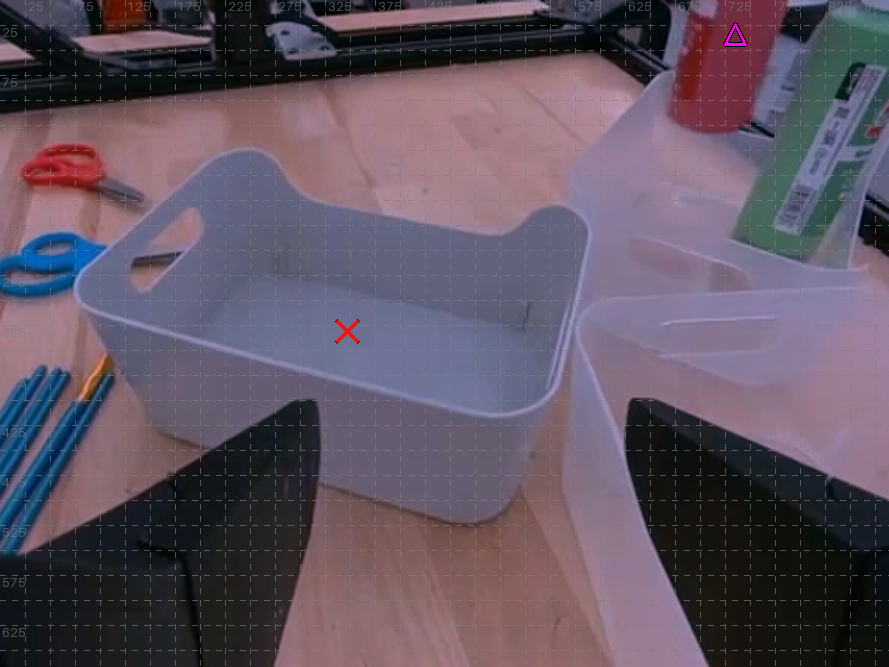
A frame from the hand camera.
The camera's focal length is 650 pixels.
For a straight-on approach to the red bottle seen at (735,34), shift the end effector 17 cm to the right and 8 cm up.
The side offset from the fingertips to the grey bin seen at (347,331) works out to 4 cm to the left.
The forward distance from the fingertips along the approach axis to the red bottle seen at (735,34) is 28 cm.
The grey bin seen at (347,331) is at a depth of 35 cm.
